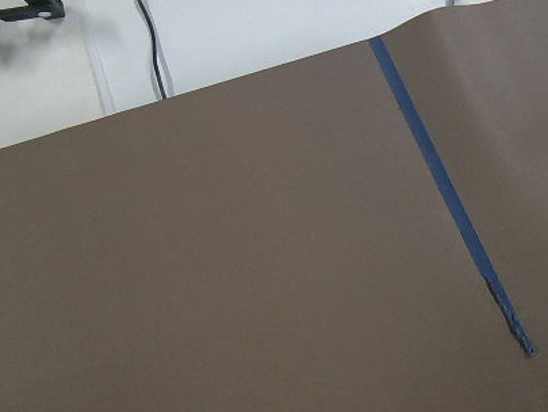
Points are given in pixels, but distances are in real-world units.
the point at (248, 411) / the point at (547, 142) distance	0.277 meters
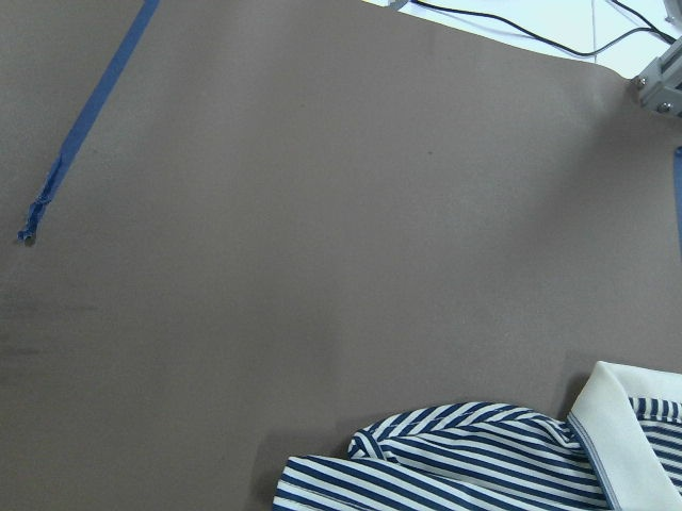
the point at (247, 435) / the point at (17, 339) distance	0.122 meters
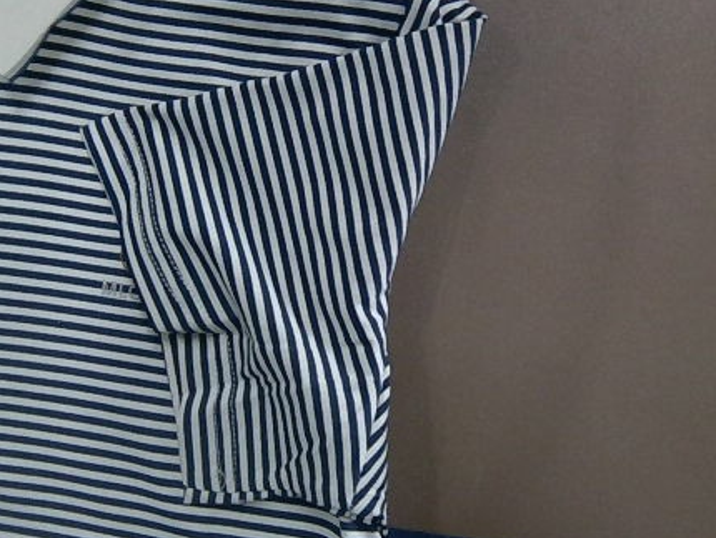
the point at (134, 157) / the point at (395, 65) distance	0.112 meters
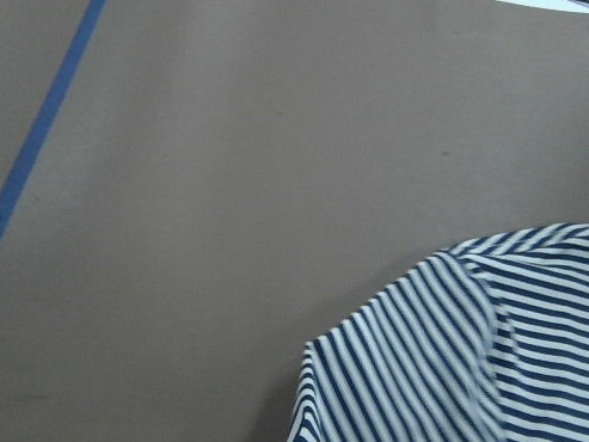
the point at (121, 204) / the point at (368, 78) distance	0.156 meters
